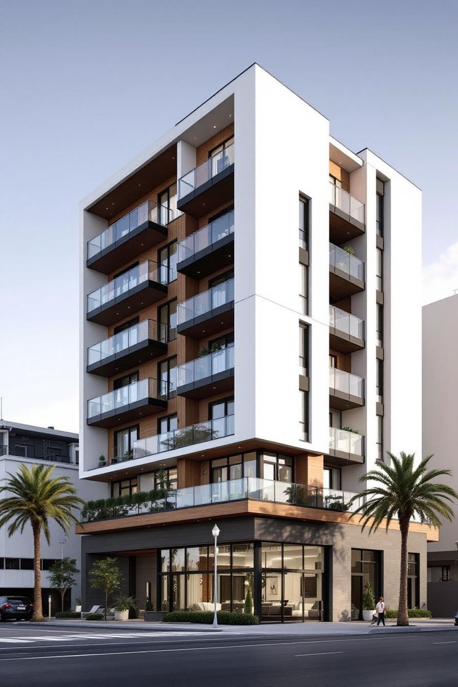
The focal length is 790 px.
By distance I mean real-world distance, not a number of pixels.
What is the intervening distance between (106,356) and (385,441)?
17.5 meters

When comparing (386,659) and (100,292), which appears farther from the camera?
(100,292)

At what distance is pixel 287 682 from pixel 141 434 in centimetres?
3578

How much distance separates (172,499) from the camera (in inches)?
1597

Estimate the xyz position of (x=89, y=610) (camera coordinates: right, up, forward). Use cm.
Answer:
(-848, -1626, 4838)

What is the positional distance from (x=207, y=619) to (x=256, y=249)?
57.1 ft

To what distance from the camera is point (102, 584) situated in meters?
44.3

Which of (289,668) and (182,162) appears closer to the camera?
(289,668)

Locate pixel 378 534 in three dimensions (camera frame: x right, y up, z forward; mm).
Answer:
(8205, -10541, 43750)

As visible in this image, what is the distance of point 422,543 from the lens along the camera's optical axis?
4684cm

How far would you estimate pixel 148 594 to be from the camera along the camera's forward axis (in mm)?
47656

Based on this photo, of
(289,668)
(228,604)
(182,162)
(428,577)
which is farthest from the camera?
(428,577)

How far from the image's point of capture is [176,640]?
25.1 metres

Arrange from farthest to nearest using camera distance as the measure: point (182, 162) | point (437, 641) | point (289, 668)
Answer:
1. point (182, 162)
2. point (437, 641)
3. point (289, 668)

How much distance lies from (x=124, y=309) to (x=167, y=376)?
5882 millimetres

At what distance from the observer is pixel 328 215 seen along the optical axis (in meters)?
43.3

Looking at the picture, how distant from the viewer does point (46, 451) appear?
66.2 m

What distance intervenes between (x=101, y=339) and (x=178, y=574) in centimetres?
1763

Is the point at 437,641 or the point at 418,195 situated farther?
the point at 418,195

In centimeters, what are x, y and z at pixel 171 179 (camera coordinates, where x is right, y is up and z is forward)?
(-356, 1014, 4919)

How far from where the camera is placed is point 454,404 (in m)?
57.5

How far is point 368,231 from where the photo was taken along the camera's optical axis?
1848 inches

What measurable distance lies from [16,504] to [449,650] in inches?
1249
